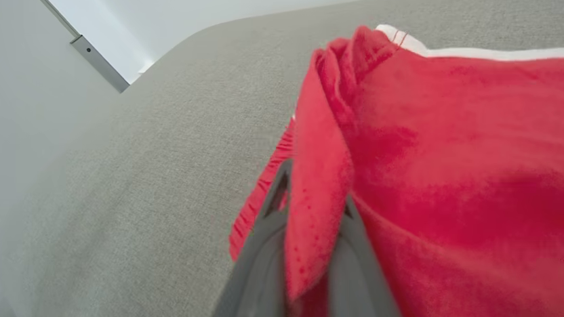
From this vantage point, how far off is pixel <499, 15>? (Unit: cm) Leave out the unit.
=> 26.2
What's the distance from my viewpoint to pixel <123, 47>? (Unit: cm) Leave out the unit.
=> 114.1
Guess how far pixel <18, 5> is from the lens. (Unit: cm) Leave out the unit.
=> 88.2
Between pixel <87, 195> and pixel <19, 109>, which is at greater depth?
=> pixel <19, 109>
